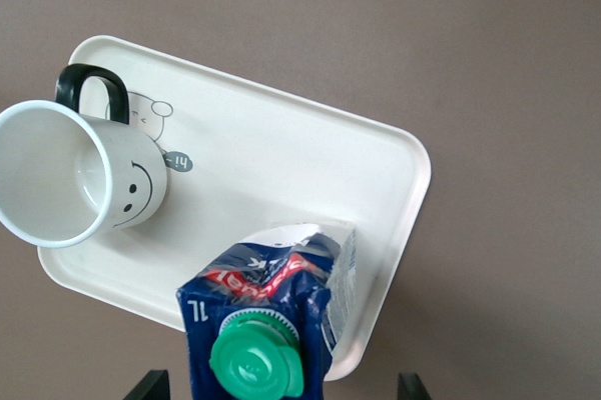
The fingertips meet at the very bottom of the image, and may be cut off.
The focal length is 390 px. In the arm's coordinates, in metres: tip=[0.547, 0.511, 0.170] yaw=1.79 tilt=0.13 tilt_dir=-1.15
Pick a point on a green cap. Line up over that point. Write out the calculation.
Green cap: at (255, 362)
Spot straight below the gripper: (287, 382)
Error right in the image ≈ -0.005 m
Error up in the image ≈ 0.023 m
Image right, in the arm's axes = (cos(yaw), sin(yaw)) = (cos(1.79), sin(1.79)) = (-0.217, 0.976)
Image up, in the arm's axes = (-sin(yaw), cos(yaw)) = (-0.976, -0.217)
Move = error right · image right + error up · image up = -0.005 · (-0.217, 0.976) + 0.023 · (-0.976, -0.217) = (-0.021, -0.010) m
Target = tip + move = (0.547, 0.511) + (-0.021, -0.010) = (0.526, 0.501) m
Distance to move = √((-0.021)² + (-0.010)²) = 0.023 m
Lined up already (within 0.02 m)? 0.023 ≥ 0.02, so no
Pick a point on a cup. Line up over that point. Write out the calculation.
Cup: at (75, 177)
Spot straight below the gripper: (287, 382)
Error right in the image ≈ -0.206 m
Error up in the image ≈ 0.093 m
Image right, in the arm's axes = (cos(yaw), sin(yaw)) = (cos(1.79), sin(1.79)) = (-0.217, 0.976)
Image up, in the arm's axes = (-sin(yaw), cos(yaw)) = (-0.976, -0.217)
Move = error right · image right + error up · image up = -0.206 · (-0.217, 0.976) + 0.093 · (-0.976, -0.217) = (-0.046, -0.221) m
Target = tip + move = (0.547, 0.511) + (-0.046, -0.221) = (0.501, 0.290) m
Distance to move = √((-0.046)² + (-0.221)²) = 0.226 m
Lined up already (within 0.02 m)? 0.226 ≥ 0.02, so no
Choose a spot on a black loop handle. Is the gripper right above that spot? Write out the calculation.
Black loop handle: at (75, 74)
Spot straight below the gripper: (287, 382)
Error right in the image ≈ -0.162 m
Error up in the image ≈ 0.160 m
Image right, in the arm's axes = (cos(yaw), sin(yaw)) = (cos(1.79), sin(1.79)) = (-0.217, 0.976)
Image up, in the arm's axes = (-sin(yaw), cos(yaw)) = (-0.976, -0.217)
Move = error right · image right + error up · image up = -0.162 · (-0.217, 0.976) + 0.160 · (-0.976, -0.217) = (-0.121, -0.193) m
Target = tip + move = (0.547, 0.511) + (-0.121, -0.193) = (0.426, 0.318) m
Distance to move = √((-0.121)² + (-0.193)²) = 0.228 m
Lined up (within 0.02 m)? 0.228 ≥ 0.02, so no
